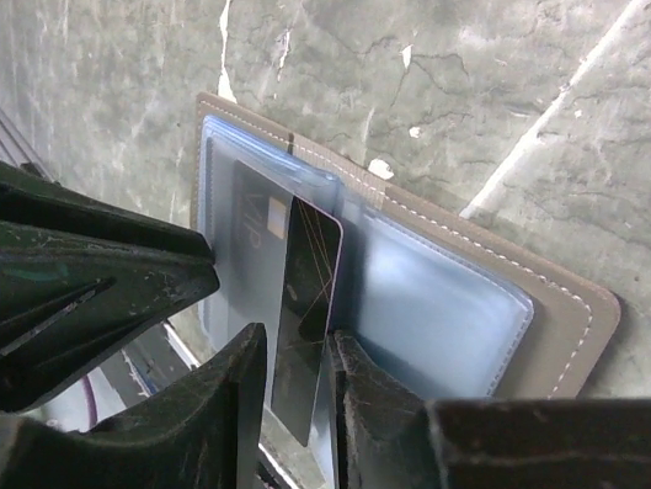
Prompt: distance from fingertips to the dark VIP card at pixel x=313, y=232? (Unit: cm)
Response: 3.2 cm

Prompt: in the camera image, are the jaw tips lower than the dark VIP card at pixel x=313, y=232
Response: yes

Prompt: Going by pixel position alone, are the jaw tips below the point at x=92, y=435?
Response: no

